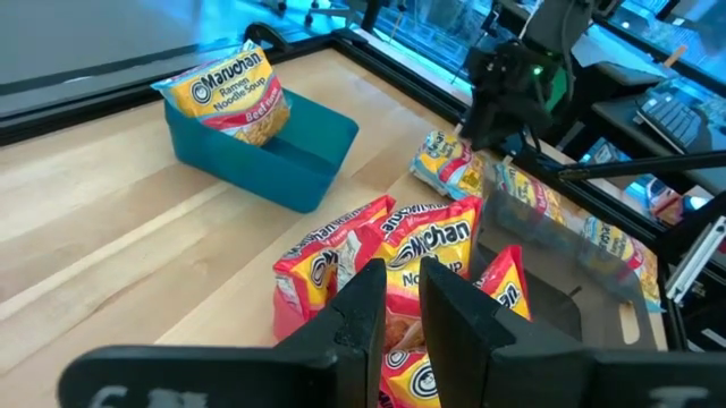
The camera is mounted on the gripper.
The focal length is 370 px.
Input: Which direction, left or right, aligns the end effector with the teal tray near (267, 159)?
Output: left
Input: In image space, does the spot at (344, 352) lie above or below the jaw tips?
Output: below
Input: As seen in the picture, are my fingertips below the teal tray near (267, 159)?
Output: yes
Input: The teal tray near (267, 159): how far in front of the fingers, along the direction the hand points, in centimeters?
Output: 26.1
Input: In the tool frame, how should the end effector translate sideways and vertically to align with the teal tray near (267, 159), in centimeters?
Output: 10.9 left / 2.3 down
